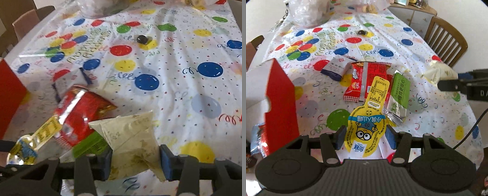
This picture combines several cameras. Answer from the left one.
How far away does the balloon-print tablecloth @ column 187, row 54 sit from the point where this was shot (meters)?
0.315 meters

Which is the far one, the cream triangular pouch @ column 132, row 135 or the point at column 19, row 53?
the point at column 19, row 53

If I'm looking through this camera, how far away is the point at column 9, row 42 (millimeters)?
707 millimeters

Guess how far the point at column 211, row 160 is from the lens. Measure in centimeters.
18.5 centimeters

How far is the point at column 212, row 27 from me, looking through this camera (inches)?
14.4 inches

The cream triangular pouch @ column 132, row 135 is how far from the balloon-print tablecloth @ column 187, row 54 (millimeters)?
254 millimeters

